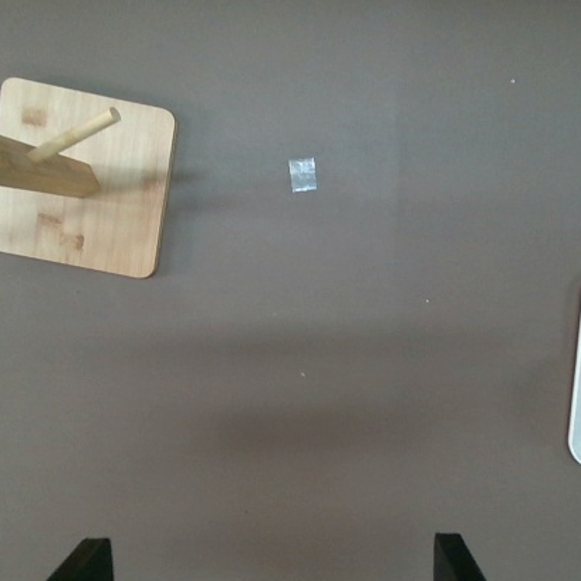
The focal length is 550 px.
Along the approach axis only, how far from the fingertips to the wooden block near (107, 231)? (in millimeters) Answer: 368 mm ahead.
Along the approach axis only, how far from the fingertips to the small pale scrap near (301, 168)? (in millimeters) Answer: 374 mm ahead.
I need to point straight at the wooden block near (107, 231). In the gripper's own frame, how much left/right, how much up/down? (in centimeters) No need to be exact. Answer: To center the wooden block near (107, 231) on the tool axis, the gripper moves 19 cm to the left and 14 cm up.
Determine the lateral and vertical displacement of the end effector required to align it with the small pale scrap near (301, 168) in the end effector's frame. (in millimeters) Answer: The alignment correction needed for the small pale scrap near (301, 168) in the end effector's frame is 1 mm to the right and 197 mm up.
